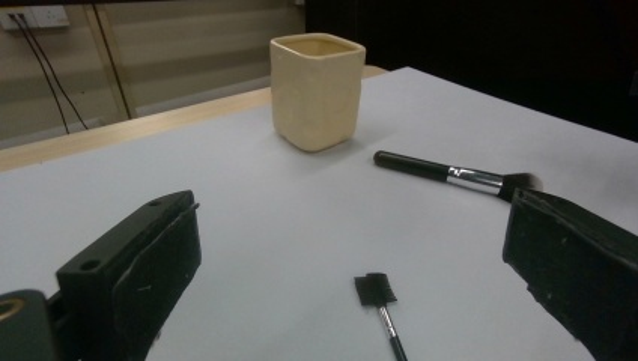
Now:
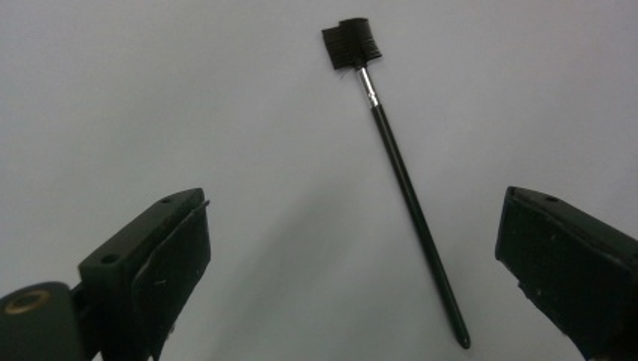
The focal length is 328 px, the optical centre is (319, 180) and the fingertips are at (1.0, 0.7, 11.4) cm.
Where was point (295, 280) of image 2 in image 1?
out of view
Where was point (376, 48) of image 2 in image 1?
[393, 294]
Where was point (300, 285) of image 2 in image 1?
out of view
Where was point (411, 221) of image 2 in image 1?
out of view
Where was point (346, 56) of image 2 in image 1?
[371, 297]
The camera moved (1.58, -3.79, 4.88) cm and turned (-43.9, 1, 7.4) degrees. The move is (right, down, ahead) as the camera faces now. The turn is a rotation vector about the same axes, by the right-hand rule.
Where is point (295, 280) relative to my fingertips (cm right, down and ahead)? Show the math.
In image 1: out of view, so can't triangulate
Depth by eye ≈ 14.9 cm
Right of the camera = (x − centre x) × depth ÷ focal length = (295 − 319) × 14.9 ÷ 328 = -1.1 cm
Down from the camera = (y − centre y) × depth ÷ focal length = (280 − 180) × 14.9 ÷ 328 = 4.5 cm
Offset = (right, down, depth) − fingertips = (-1.1, 4.5, 14.9) − (1.0, 0.7, 11.4) = (-2.1, 3.8, 3.5) cm
Would the fingertips close on that exact spot? no
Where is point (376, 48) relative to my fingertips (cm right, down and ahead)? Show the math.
In image 1: (393, 294)
Lens distortion: small, but the parallax is too slight for a reliable depth
Depth by eye ≈ 16.5 cm
Right of the camera = (x − centre x) × depth ÷ focal length = (376 − 319) × 16.5 ÷ 328 = 2.9 cm
Down from the camera = (y − centre y) × depth ÷ focal length = (48 − 180) × 16.5 ÷ 328 = -6.6 cm
Offset = (right, down, depth) − fingertips = (2.9, -6.6, 16.5) − (1.0, 0.7, 11.4) = (1.9, -7.3, 5.1) cm
Would the fingertips close on that exact spot? no
